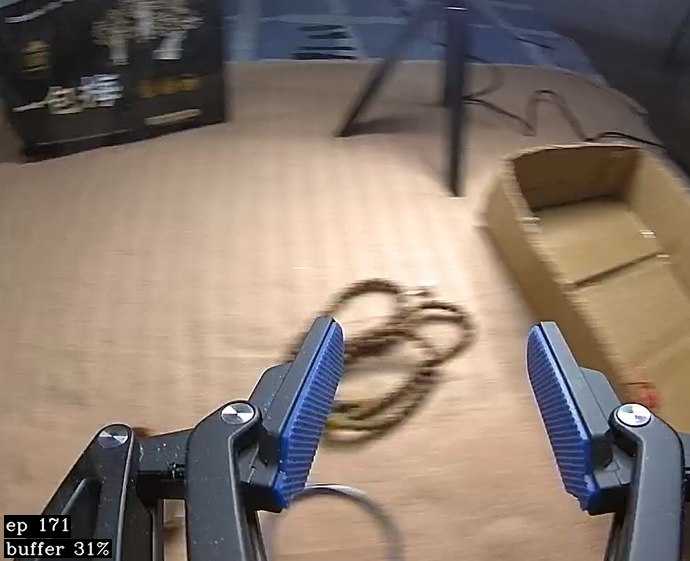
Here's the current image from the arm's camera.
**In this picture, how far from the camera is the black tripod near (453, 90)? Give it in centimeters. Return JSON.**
{"result_cm": 30.6}

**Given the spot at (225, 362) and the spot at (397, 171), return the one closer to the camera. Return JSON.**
{"result": "spot at (225, 362)"}

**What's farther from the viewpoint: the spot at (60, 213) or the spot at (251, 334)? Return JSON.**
{"result": "spot at (60, 213)"}

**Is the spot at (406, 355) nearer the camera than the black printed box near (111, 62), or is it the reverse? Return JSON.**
{"result": "spot at (406, 355)"}

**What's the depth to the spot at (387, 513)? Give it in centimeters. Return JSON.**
{"result_cm": 20.8}

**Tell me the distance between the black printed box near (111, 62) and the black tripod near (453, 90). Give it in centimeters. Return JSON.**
{"result_cm": 29.3}

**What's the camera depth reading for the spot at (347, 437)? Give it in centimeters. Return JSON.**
{"result_cm": 23.2}

